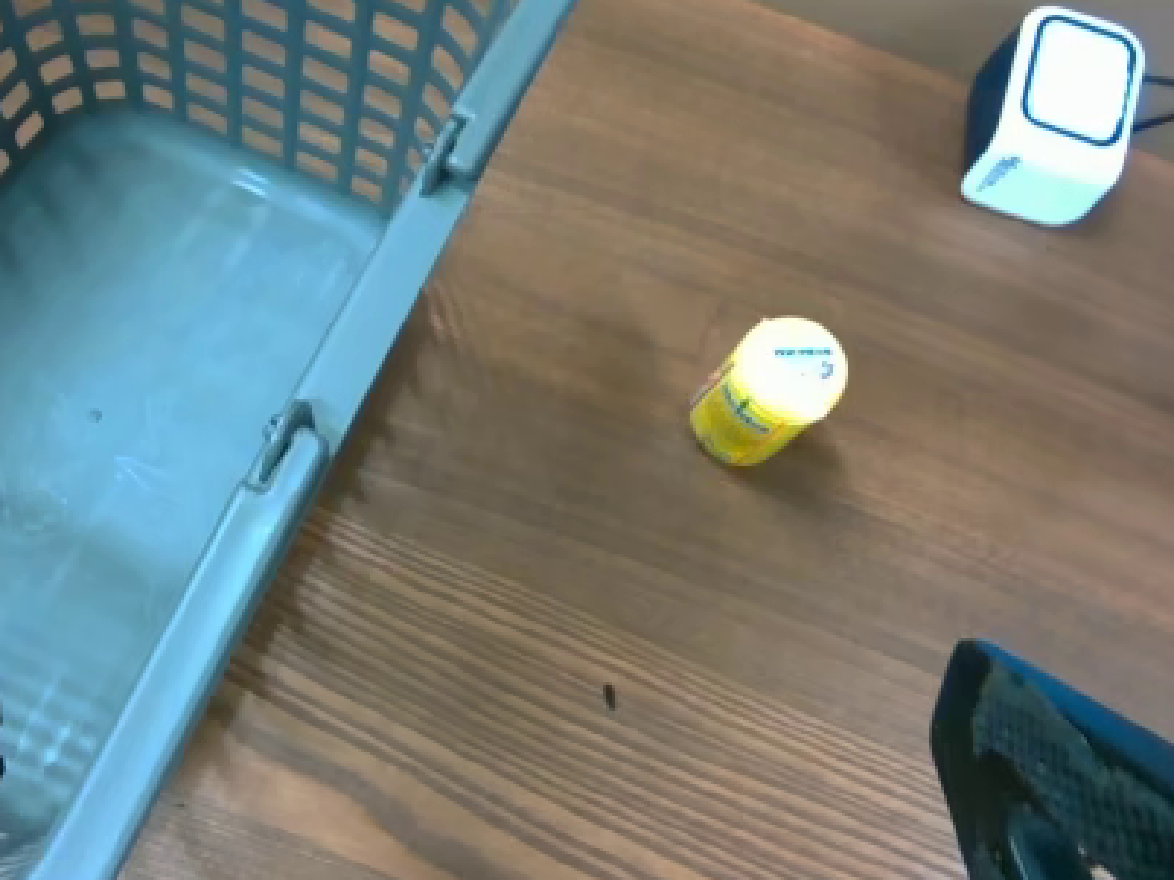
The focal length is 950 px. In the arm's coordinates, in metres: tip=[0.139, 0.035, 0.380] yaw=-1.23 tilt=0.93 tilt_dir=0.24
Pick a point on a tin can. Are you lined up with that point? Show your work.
Tin can: pixel (770, 391)
Going straight down, the gripper lands at: (339, 804)
Offset right in the picture ≈ 0.203 m
Offset up in the picture ≈ 0.191 m
Picture right, in the arm's axes = (cos(yaw), sin(yaw)) = (cos(-1.23), sin(-1.23)) = (0.334, -0.942)
Picture up, in the arm's axes = (-sin(yaw), cos(yaw)) = (0.942, 0.334)
Move = offset right × picture right + offset up × picture up = 0.203 × (0.334, -0.942) + 0.191 × (0.942, 0.334) = (0.248, -0.127) m
Target = tip + move = (0.139, 0.035) + (0.248, -0.127) = (0.387, -0.092) m
Distance to move = √(0.248² + (-0.127)²) = 0.279 m
Lined up (within 0.02 m)? 0.279 ≥ 0.02, so no
